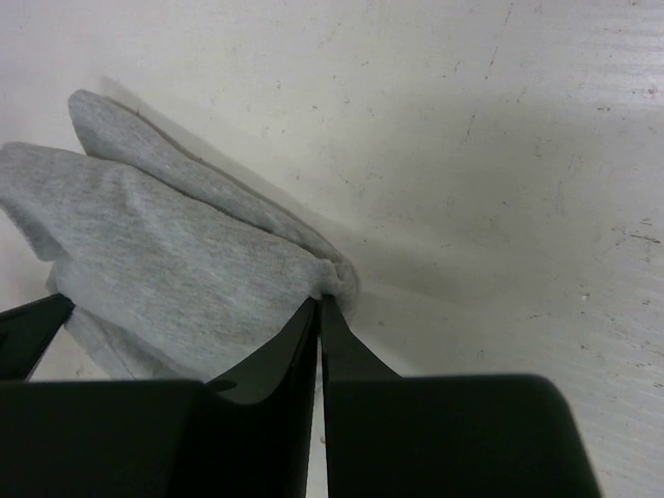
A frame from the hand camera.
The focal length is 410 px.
* **fingertip plane to the grey T-shirt at column 167, row 259:** 3 cm.
* **hand lateral shift for the grey T-shirt at column 167, row 259:** Left: 7 cm.
